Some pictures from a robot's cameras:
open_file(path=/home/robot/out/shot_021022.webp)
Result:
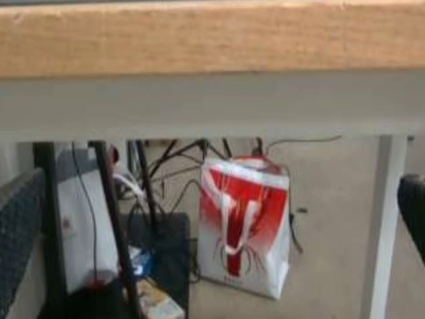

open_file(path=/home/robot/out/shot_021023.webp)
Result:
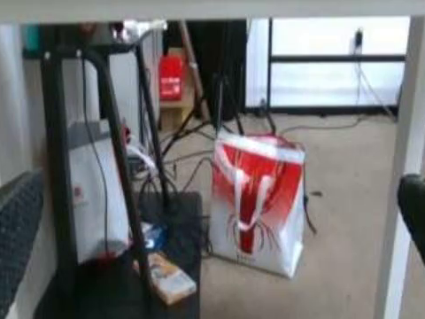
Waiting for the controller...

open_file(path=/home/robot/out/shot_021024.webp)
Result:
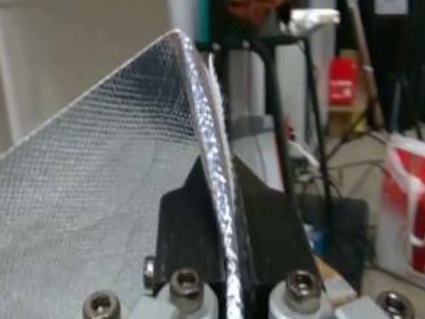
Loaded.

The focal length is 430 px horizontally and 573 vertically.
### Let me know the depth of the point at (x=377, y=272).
Approximately 139 centimeters

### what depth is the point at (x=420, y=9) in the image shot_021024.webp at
Approximately 257 centimeters

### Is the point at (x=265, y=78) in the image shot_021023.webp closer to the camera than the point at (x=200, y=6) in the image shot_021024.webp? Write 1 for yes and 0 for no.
0

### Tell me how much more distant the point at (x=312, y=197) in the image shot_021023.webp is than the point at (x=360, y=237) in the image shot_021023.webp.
Approximately 28 centimeters

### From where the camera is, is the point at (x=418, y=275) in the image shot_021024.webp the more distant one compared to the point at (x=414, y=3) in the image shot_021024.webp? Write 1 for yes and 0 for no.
0

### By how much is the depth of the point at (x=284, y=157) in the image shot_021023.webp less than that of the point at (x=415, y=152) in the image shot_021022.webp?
131 centimeters

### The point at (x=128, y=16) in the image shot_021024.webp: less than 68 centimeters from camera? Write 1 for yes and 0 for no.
0

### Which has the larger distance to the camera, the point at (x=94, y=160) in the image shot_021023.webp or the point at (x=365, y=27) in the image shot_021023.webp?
The point at (x=365, y=27) in the image shot_021023.webp

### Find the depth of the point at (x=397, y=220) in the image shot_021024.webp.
Approximately 132 centimeters

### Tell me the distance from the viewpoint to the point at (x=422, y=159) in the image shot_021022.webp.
Approximately 255 centimeters

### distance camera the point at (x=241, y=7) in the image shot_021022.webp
Approximately 17 centimeters

